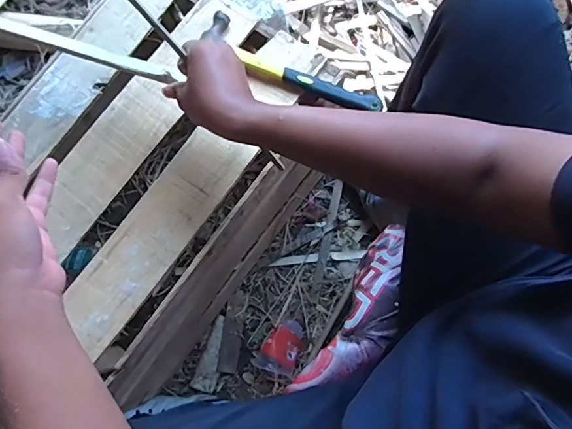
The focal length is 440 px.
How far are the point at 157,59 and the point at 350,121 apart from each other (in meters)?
0.264

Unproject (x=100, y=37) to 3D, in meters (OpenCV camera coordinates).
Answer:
(-0.269, -0.257, 0.643)

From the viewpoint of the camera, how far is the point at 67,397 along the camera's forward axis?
307mm

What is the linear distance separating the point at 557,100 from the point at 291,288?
0.584 meters

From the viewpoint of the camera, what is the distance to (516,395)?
0.274m

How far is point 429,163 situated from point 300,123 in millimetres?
127

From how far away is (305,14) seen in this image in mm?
1011

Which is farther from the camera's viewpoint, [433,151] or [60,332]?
[433,151]

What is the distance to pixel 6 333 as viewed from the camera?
296mm

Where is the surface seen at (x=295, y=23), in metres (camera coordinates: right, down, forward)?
(0.022, -0.432, 1.000)

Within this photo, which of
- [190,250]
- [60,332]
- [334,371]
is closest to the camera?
[60,332]

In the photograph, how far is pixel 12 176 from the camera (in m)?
0.328

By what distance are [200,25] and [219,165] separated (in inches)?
8.25

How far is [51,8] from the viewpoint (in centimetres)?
100.6

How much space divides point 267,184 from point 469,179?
29.2 cm

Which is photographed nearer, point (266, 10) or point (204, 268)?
point (204, 268)

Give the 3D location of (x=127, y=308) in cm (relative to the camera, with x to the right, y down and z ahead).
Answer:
(-19.7, 11.7, 54.9)

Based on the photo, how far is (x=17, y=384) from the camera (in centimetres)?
29.6

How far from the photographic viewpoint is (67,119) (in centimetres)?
61.6

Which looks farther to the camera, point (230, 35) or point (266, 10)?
point (266, 10)

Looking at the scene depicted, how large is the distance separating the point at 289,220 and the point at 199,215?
1.225ft

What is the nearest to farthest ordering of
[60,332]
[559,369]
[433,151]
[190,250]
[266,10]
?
[559,369] < [60,332] < [433,151] < [266,10] < [190,250]

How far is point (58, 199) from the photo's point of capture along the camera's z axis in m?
0.589
